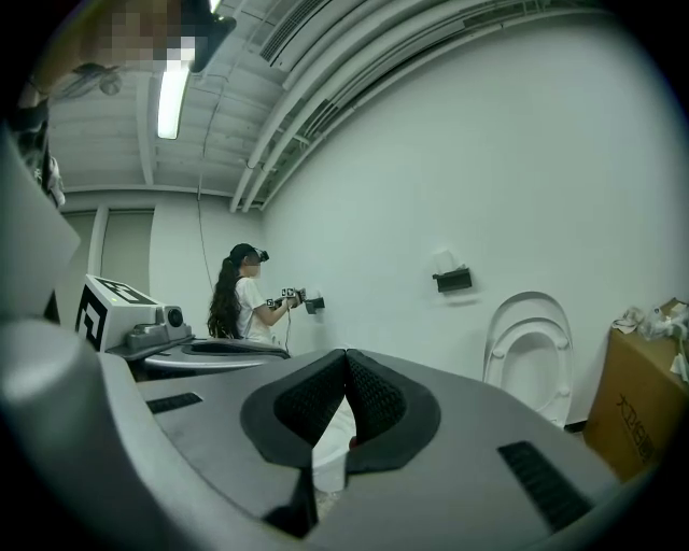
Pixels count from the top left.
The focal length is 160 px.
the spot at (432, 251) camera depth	0.839 meters
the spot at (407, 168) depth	0.873 meters
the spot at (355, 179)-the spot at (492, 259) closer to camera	the spot at (492, 259)
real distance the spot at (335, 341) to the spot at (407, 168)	1.491 meters
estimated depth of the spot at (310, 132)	1.280 meters
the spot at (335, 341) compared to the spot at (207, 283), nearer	the spot at (335, 341)
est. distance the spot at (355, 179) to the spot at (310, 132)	0.786 meters
